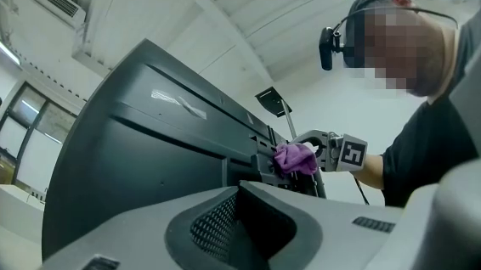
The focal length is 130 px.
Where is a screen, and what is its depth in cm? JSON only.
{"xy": [134, 152], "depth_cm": 15.8}
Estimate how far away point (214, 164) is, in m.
0.27
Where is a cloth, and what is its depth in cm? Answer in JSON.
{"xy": [293, 157], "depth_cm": 28.3}
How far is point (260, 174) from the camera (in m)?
0.24
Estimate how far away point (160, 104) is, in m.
0.22
